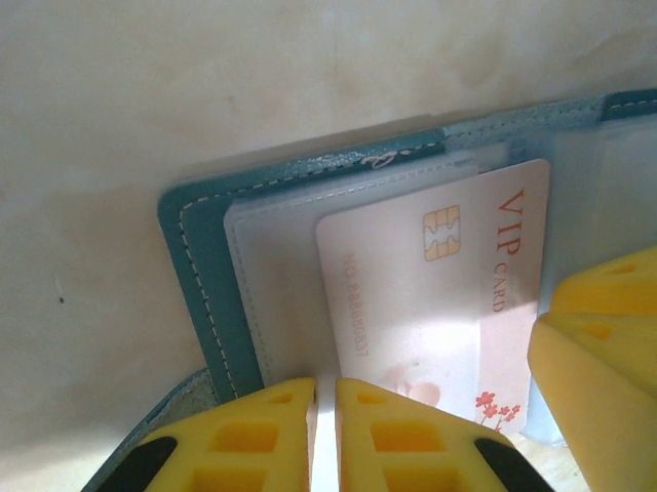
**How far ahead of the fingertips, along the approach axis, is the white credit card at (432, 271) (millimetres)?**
10

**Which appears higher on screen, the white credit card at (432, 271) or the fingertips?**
the white credit card at (432, 271)

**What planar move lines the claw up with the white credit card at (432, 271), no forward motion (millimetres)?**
right: 24 and up: 28

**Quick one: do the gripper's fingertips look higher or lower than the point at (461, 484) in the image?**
higher

